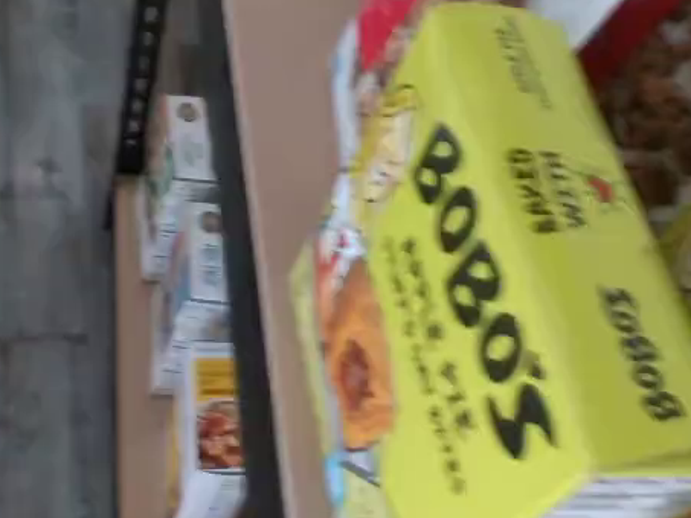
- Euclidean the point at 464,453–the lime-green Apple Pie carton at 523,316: 0.04 metres.
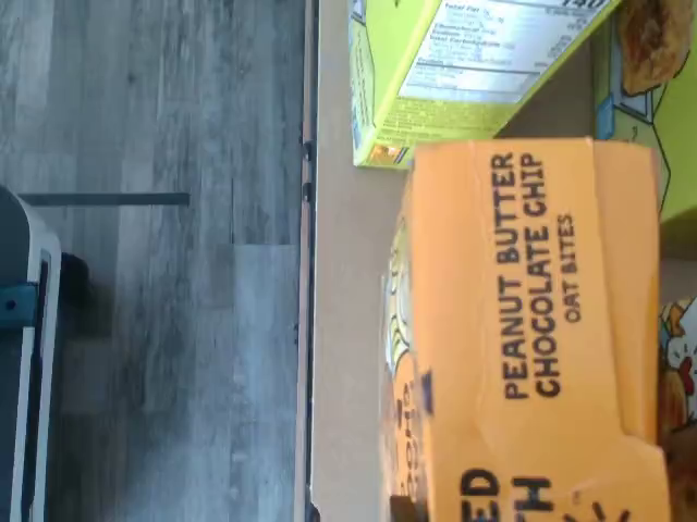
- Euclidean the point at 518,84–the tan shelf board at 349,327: 0.12 metres.
